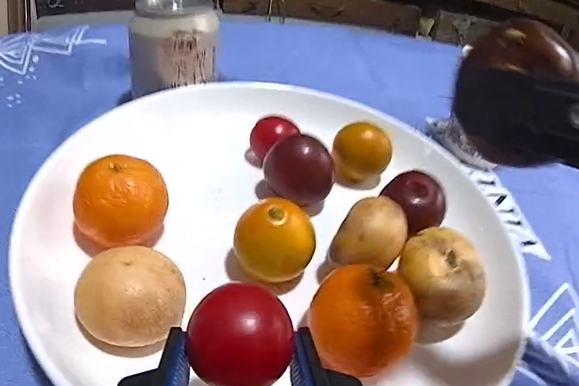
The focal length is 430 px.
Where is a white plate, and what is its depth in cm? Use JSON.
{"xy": [192, 131], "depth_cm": 27.2}
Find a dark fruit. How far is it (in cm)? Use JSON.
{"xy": [299, 169], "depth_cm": 22.0}
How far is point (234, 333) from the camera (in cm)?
10.6
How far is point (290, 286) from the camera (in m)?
0.204
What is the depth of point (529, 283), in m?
0.221
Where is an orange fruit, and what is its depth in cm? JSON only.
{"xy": [119, 207], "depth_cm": 18.7}
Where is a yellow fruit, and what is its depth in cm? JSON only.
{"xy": [272, 238], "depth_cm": 18.2}
